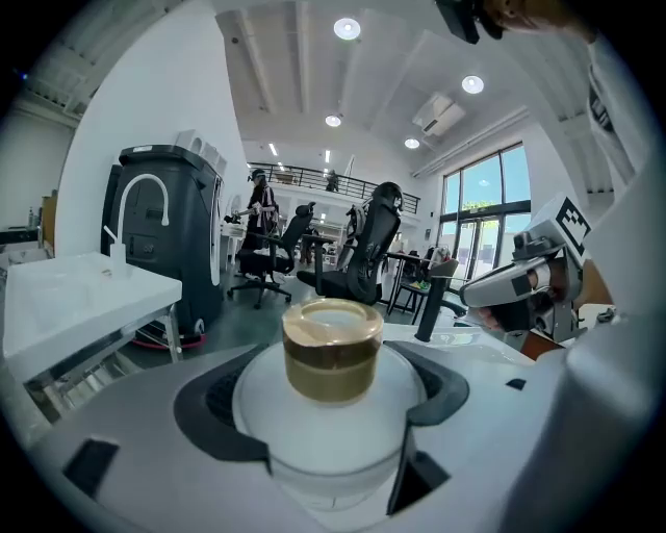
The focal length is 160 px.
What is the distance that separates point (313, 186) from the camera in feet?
18.642

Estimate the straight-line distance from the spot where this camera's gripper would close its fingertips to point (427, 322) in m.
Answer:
0.366

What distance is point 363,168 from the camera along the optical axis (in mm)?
5477

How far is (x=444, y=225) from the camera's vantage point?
15.403 feet

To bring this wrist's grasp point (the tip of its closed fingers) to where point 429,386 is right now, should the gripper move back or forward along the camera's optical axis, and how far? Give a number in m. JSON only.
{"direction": "back", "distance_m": 0.063}

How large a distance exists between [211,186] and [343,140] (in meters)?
6.164

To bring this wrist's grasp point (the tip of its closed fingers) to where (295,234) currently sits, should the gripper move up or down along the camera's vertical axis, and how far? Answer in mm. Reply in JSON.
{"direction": "up", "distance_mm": 371}

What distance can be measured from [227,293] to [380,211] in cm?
157.2

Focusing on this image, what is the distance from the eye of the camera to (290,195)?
5462 mm

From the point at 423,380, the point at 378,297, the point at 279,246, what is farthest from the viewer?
the point at 279,246

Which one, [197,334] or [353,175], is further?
[353,175]

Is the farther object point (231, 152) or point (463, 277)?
point (463, 277)

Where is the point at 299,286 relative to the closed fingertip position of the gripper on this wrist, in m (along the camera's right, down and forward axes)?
(-0.455, 0.261, 2.172)

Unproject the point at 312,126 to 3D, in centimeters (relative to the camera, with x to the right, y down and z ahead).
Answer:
(-62.0, -521.7, 470.8)

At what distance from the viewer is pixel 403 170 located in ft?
17.916

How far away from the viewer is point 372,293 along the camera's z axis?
0.980 m

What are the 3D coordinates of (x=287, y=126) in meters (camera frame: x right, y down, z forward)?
(-1.568, -5.265, 4.660)

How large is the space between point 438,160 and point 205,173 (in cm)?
656.4

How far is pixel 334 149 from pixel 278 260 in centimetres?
575.7

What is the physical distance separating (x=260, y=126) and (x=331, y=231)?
5073 millimetres

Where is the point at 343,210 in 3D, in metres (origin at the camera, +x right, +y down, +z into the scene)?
(0.561, -2.112, 5.820)

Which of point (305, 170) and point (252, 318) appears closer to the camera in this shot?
point (252, 318)

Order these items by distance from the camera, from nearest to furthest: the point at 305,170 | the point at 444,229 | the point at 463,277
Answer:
the point at 463,277
the point at 444,229
the point at 305,170

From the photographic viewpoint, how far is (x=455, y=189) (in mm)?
4258

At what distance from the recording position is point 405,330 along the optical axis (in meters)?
0.408

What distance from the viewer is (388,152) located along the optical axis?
5171mm

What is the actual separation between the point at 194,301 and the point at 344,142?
6660 millimetres
